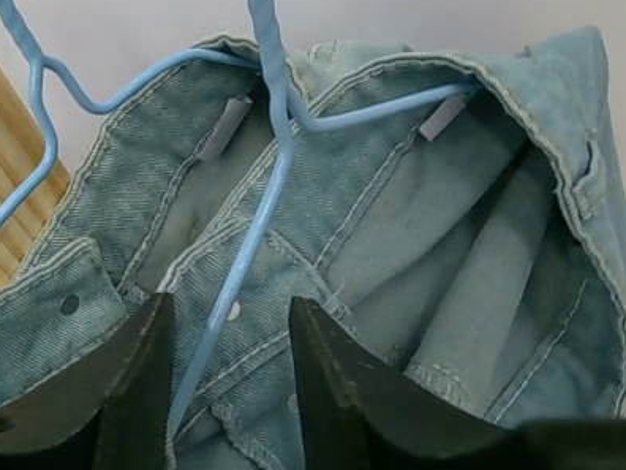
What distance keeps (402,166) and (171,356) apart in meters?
0.117

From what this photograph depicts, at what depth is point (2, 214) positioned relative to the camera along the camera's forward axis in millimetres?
170

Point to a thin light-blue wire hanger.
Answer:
(271,87)

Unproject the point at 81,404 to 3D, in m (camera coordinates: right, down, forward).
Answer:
(-0.031, 0.023, 0.080)

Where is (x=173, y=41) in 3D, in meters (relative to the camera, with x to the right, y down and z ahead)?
(-0.071, -0.098, 0.307)

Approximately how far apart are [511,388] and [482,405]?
0.80 inches

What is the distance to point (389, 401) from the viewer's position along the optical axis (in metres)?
0.087

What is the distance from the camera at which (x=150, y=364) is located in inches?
4.19

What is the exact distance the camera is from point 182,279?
0.187m

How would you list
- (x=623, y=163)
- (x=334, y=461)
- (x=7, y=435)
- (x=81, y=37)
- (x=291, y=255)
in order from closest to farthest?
(x=7, y=435) < (x=334, y=461) < (x=291, y=255) < (x=81, y=37) < (x=623, y=163)

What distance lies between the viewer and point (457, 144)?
0.225m

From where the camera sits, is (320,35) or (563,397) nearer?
(563,397)

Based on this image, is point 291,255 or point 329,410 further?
point 291,255

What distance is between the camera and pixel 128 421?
0.087 meters

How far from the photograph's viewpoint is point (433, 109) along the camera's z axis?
219 millimetres

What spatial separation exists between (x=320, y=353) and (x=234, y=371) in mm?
91

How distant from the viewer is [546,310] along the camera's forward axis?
0.243m

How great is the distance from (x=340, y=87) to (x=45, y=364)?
13.8cm
